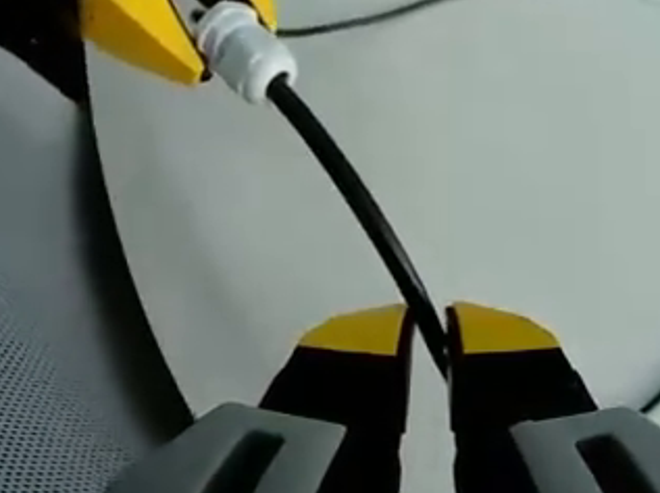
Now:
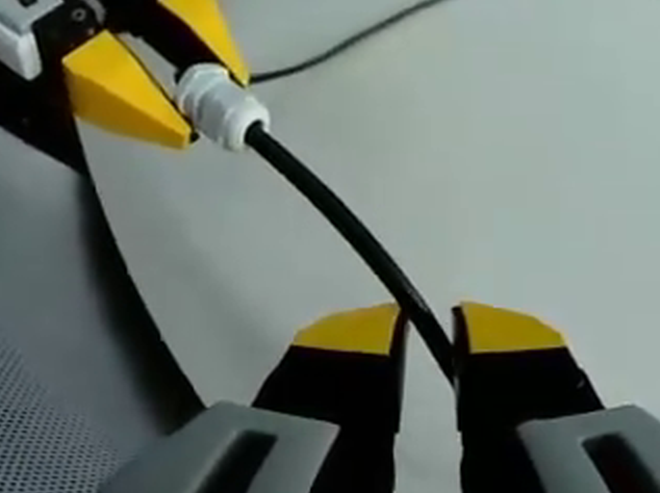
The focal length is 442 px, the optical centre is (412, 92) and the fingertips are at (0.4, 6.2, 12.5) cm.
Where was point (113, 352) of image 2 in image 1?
[85, 300]
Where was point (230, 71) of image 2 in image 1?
[259, 14]
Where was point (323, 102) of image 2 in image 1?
[348, 71]
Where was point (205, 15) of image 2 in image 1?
out of view
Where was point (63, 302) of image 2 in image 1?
[40, 242]
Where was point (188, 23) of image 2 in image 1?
out of view
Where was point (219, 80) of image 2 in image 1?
[247, 21]
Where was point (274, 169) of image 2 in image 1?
[292, 127]
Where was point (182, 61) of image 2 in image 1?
out of view
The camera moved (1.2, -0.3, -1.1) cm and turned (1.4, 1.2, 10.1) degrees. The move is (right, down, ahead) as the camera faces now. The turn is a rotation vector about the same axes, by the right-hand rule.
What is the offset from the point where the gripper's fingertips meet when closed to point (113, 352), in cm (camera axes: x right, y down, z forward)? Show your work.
Match in image 1: (85, 300)
Lens distortion: too large to triangulate
Depth by eye ≈ 18.7 cm
Right of the camera ≈ -18.2 cm
Down from the camera ≈ 15.9 cm
From the fingertips = (right, down, depth) − fingertips = (-18.2, 15.9, 18.7) − (0.4, 6.2, 12.5) = (-18.6, 9.7, 6.2) cm
Would closing now pinch that exact spot? no
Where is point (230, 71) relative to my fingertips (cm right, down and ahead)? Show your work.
Match in image 1: (259, 14)
Lens distortion: too large to triangulate
Depth by eye ≈ 14.2 cm
Right of the camera ≈ -6.3 cm
Down from the camera ≈ -0.7 cm
From the fingertips = (right, down, depth) − fingertips = (-6.3, -0.7, 14.2) − (0.4, 6.2, 12.5) = (-6.7, -6.9, 1.7) cm
Would closing now pinch that exact spot? no
